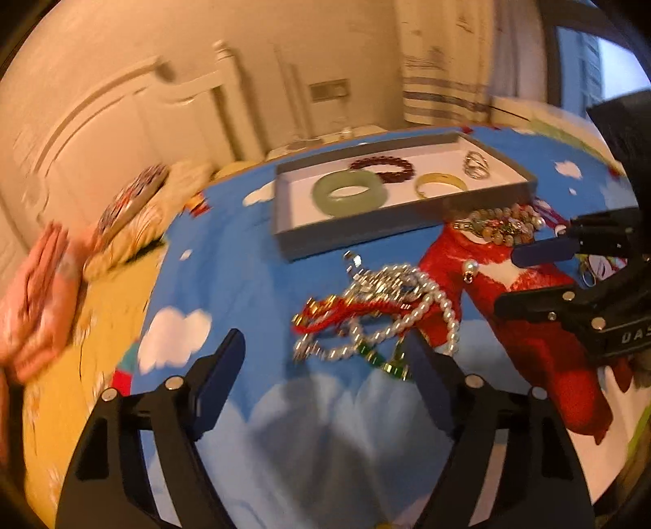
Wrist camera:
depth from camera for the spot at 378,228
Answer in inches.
I'd say 8 in.

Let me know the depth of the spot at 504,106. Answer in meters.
It's about 0.47 m away.

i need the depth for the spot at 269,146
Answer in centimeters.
It's 101 cm away.

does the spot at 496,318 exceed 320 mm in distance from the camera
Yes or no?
No

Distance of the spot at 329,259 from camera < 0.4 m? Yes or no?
Yes

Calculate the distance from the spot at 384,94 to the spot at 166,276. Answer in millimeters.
Somewhere around 1156 mm.

